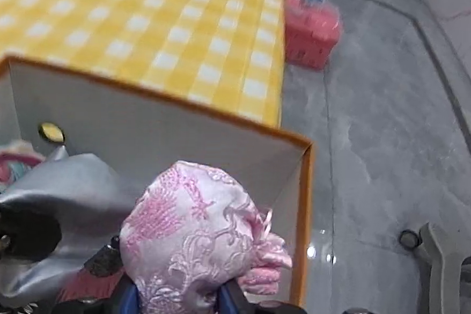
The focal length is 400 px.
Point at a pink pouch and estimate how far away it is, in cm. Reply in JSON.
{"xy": [193, 234], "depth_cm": 13.5}
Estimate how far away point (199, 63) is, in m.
0.439
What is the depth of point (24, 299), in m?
0.147
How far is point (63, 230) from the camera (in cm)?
15.4
